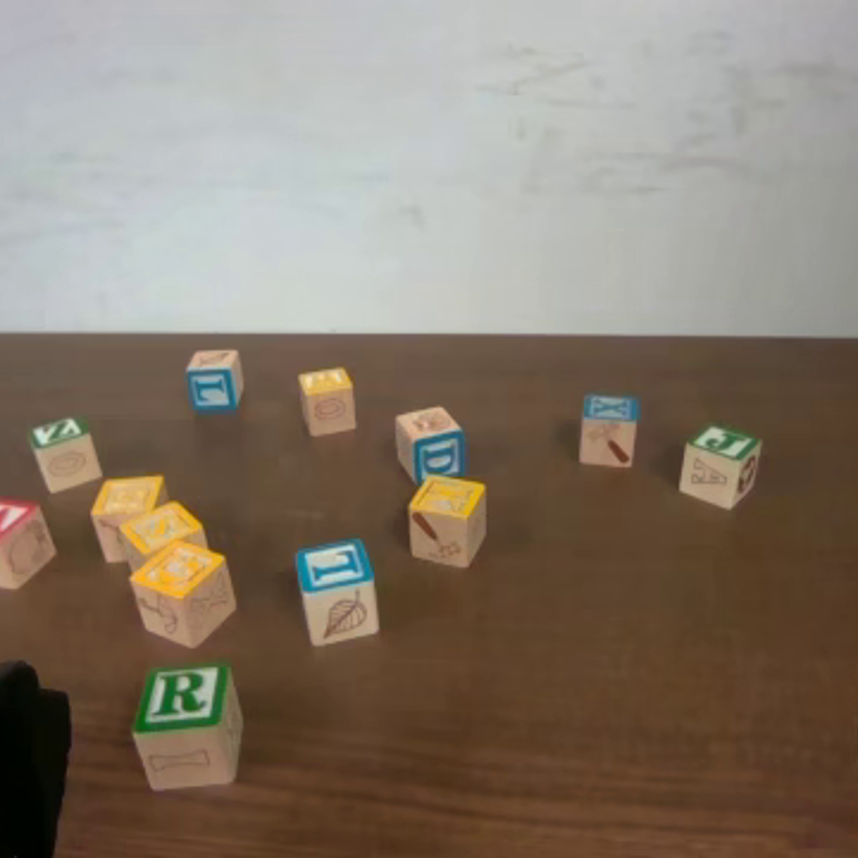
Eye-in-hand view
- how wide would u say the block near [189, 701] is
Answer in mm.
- Around 38 mm across.
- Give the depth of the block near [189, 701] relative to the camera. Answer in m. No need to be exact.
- 0.28 m.
